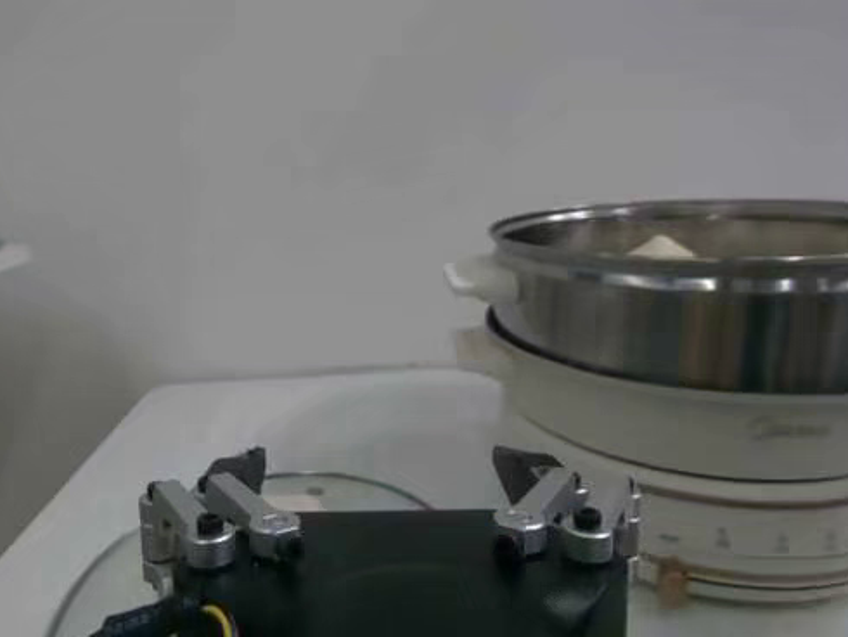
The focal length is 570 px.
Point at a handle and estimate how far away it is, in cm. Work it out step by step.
Pixel: (478, 279)
Edge pixels: (448, 283), (515, 277)
Size in pixels = √((515 − 448)² + (283 − 277)²) = 67 px
True size ≈ 4.6 cm
Distance = focal length × true size / size in pixels = 570 × 4.6 / 67 = 39.1 cm
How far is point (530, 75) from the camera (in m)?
0.665
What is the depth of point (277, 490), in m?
0.504
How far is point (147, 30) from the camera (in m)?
0.663
